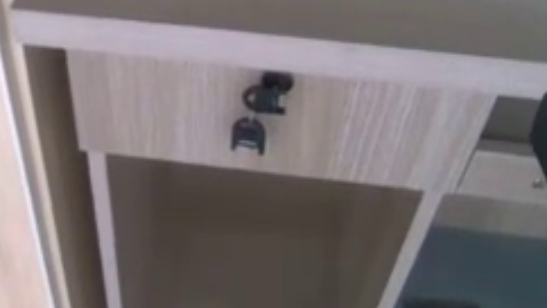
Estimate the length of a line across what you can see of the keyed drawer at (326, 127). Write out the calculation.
True size ≈ 27.6 cm
Edge pixels: (75, 101), (475, 143)
Size in pixels = √((475 - 75)² + (143 - 101)²) = 402 px
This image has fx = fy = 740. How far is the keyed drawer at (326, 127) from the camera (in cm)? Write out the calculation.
Depth = focal length × true size / size in pixels = 740 × 27.6 / 402 = 50.8 cm
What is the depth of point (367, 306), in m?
0.743
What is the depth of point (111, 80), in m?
0.497
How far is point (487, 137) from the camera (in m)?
0.524
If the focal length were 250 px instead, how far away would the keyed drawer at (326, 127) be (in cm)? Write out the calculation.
Depth = focal length × true size / size in pixels = 250 × 27.6 / 402 = 17.2 cm
